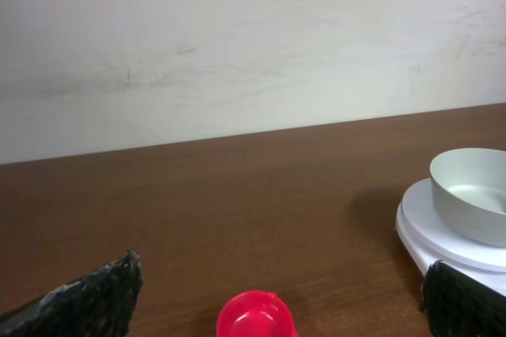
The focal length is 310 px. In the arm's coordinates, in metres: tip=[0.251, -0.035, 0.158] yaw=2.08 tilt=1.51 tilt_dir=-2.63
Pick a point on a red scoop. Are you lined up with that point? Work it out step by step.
Red scoop: pixel (254, 316)
Going straight down, the gripper lands: below the image
Offset right in the image ≈ -0.037 m
Offset up in the image ≈ 0.093 m
Image right, in the arm's axes = (cos(yaw), sin(yaw)) = (cos(2.08), sin(2.08)) = (-0.487, 0.873)
Image up, in the arm's axes = (-sin(yaw), cos(yaw)) = (-0.873, -0.487)
Move = offset right × image right + offset up × image up = -0.037 × (-0.487, 0.873) + 0.093 × (-0.873, -0.487) = (-0.063, -0.078) m
New position = tip + move = (0.251, -0.035) + (-0.063, -0.078) = (0.188, -0.113) m
Distance to move = √((-0.063)² + (-0.078)²) = 0.100 m
Lined up (within 0.02 m)? 0.100 ≥ 0.02, so no
